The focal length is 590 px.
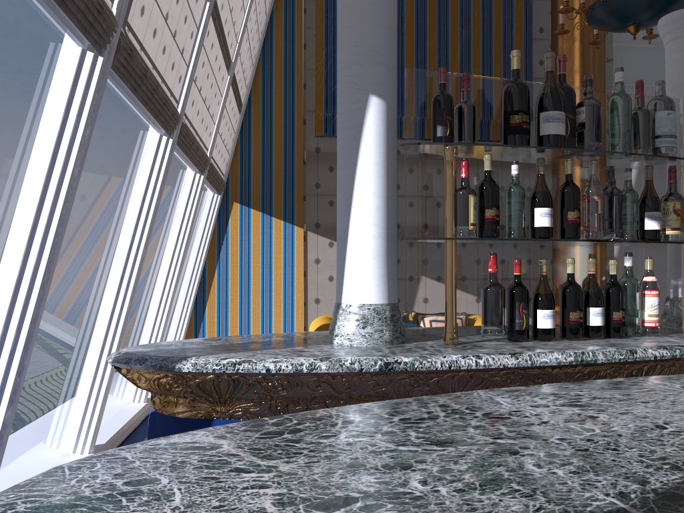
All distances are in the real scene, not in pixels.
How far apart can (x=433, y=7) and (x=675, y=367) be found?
641cm

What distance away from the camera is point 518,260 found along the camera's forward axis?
1.75 m

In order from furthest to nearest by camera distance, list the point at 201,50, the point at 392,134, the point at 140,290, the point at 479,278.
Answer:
the point at 140,290
the point at 201,50
the point at 479,278
the point at 392,134

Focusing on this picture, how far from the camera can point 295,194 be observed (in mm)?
7017

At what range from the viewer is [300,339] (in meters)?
1.80

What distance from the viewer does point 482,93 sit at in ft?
6.03

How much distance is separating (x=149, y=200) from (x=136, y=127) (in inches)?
858

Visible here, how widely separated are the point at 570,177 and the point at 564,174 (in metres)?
0.16

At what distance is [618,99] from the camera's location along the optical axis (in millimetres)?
1786

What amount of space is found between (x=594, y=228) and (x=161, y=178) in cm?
296

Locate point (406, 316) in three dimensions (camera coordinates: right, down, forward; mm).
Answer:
(153, 160, 1749)

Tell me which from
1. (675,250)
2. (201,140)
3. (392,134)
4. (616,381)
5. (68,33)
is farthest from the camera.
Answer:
(201,140)

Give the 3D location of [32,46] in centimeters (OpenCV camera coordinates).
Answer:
(-1205, -809, 2215)

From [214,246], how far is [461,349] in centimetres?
568

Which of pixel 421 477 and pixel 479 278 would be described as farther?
pixel 479 278

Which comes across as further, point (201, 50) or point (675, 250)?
point (201, 50)

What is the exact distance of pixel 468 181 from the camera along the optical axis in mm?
1673

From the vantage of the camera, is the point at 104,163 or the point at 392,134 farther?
the point at 104,163

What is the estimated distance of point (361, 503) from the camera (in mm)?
527

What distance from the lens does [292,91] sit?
7.03 m

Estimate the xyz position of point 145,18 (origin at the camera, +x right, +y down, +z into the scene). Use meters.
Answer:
(-1.01, -1.18, 2.85)

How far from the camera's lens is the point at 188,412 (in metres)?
1.50

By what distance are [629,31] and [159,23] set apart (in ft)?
10.4
